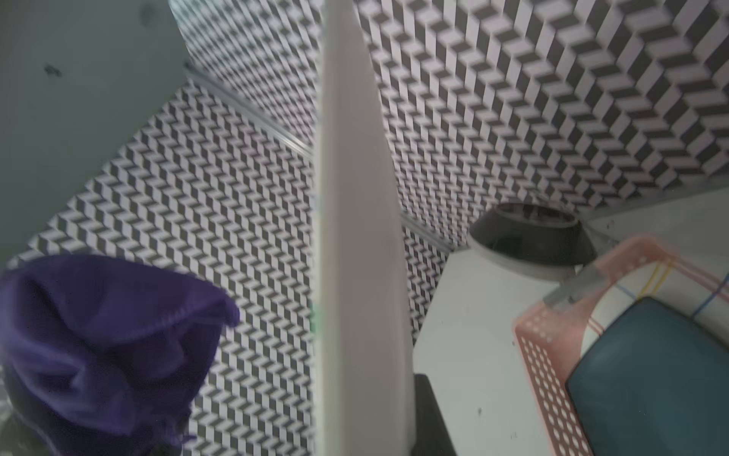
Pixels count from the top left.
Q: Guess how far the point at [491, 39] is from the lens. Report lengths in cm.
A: 33.0 cm.
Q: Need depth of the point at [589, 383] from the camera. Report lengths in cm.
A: 31.7 cm.
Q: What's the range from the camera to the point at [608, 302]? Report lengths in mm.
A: 325 mm.
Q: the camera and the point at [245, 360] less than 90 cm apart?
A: Yes.
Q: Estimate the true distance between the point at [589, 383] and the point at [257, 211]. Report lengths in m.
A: 0.774 m.
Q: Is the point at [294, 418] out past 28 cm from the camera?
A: Yes.
